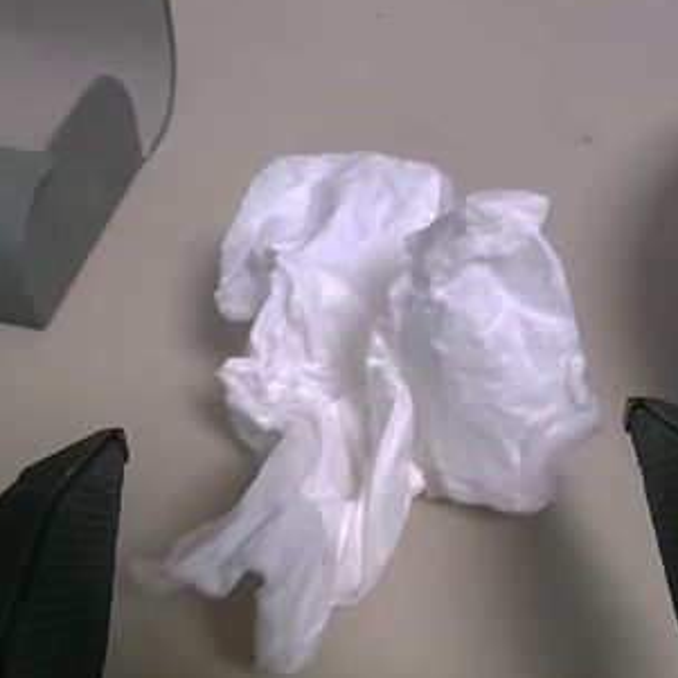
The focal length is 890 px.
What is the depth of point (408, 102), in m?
0.227
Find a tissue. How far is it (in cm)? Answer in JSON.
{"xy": [415, 363], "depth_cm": 13.8}
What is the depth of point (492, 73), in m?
0.237
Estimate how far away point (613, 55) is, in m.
0.247
